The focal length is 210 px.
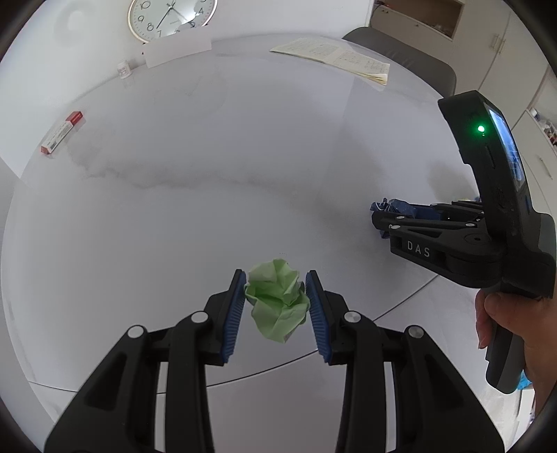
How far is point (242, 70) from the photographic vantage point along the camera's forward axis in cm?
35.8

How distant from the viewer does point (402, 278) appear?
190 millimetres

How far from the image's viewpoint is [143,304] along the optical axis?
0.561 feet

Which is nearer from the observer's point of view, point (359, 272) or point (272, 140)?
point (359, 272)

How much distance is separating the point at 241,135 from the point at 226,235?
0.467 feet

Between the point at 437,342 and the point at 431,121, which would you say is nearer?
the point at 437,342

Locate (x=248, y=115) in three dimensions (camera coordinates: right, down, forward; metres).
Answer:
(-0.038, -0.162, 0.283)

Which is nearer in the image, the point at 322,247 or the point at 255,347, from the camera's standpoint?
the point at 255,347

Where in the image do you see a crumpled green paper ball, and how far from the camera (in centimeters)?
(277, 300), 10.1 centimeters

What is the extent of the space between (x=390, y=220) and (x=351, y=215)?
0.061 meters

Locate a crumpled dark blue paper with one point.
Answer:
[393, 206]

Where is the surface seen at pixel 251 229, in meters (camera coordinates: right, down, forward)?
(-0.023, 0.002, 0.208)

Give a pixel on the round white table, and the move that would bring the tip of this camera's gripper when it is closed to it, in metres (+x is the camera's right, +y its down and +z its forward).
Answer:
(209, 174), offset (-0.075, -0.095, 0.105)

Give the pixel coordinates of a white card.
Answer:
[178,51]

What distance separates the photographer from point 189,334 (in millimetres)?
66

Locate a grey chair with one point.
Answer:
[418,59]

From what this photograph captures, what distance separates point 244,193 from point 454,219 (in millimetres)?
212

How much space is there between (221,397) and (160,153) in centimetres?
29.4

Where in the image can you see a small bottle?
(124, 69)

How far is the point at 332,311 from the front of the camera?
0.083 metres

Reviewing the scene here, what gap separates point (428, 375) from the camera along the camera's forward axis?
0.139ft

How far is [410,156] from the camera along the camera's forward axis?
10.50 inches

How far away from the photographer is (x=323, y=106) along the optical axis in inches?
11.90
